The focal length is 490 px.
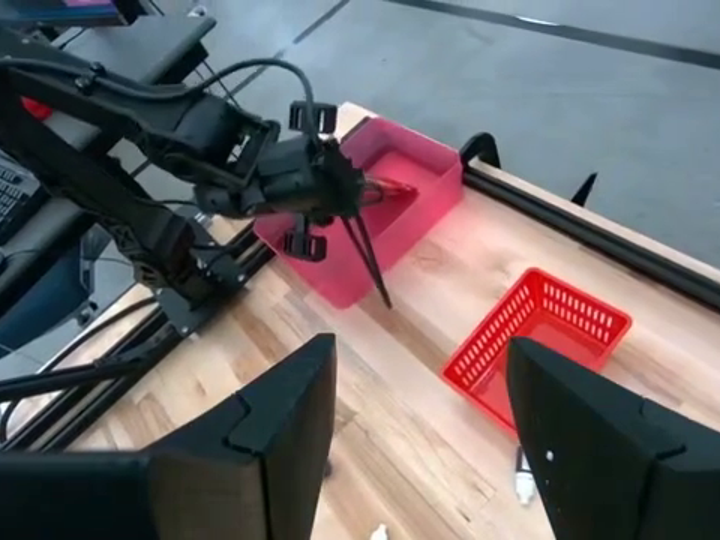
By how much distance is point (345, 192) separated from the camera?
18.50 inches

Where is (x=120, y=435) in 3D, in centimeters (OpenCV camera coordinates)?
(-32.1, 22.3, 66.1)

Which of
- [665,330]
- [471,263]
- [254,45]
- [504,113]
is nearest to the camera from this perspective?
[665,330]

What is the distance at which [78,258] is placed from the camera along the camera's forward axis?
1604 mm

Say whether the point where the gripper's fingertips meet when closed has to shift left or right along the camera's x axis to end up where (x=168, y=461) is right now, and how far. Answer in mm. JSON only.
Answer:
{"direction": "left", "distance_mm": 30}

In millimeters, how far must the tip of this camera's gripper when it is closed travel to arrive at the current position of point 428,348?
462

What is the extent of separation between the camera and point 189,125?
16.62 inches

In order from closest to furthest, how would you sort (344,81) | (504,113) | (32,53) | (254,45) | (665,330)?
(32,53) → (665,330) → (504,113) → (344,81) → (254,45)

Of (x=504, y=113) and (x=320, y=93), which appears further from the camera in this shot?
(x=320, y=93)

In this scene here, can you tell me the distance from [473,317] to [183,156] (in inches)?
13.76

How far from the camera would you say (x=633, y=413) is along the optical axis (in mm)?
67

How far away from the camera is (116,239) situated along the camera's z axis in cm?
60.8

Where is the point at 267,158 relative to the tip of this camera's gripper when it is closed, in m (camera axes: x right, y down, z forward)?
(-0.096, -0.118, 0.327)

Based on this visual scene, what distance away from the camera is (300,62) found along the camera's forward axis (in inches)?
117.79

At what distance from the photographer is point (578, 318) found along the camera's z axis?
493 mm

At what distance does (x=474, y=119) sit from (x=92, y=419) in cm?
184.2

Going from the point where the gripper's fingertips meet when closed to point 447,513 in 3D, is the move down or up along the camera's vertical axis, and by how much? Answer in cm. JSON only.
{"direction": "down", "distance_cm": 21.1}

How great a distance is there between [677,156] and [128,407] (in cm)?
173.6

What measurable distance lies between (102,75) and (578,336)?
0.517m

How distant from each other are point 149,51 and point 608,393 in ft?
3.857

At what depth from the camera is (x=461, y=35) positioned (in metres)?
2.495

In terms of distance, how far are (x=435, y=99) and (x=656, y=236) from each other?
3.956 feet

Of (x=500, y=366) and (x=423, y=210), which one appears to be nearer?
(x=500, y=366)

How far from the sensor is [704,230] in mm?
1388

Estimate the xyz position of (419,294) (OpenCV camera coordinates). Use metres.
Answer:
(0.075, 0.031, 0.608)

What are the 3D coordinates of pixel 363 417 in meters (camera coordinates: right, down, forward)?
(0.005, 0.165, 0.542)

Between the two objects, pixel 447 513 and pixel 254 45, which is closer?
pixel 447 513
